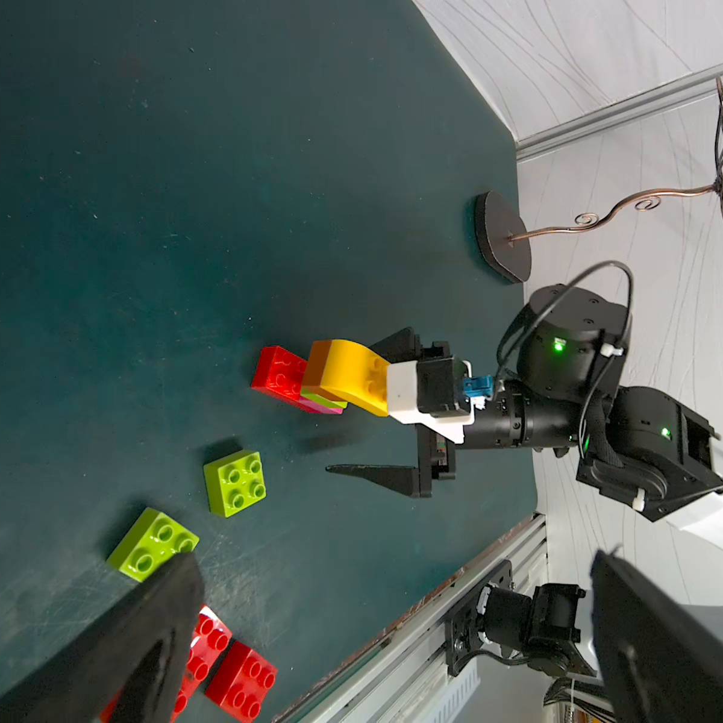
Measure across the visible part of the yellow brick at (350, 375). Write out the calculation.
Physical size ≈ 3.6 cm
Endpoints: (343, 400), (361, 345)
Size in pixels = √((361 - 343)² + (400 - 345)²) = 58 px
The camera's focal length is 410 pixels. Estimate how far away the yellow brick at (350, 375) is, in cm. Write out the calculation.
Distance = focal length · physical size / size in pixels = 410 · 3.6 / 58 = 25.4 cm
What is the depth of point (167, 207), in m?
0.26
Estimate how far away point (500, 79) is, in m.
0.70
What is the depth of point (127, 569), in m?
0.22
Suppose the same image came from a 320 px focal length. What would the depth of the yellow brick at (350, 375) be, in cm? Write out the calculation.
Distance = focal length · physical size / size in pixels = 320 · 3.6 / 58 = 19.9 cm
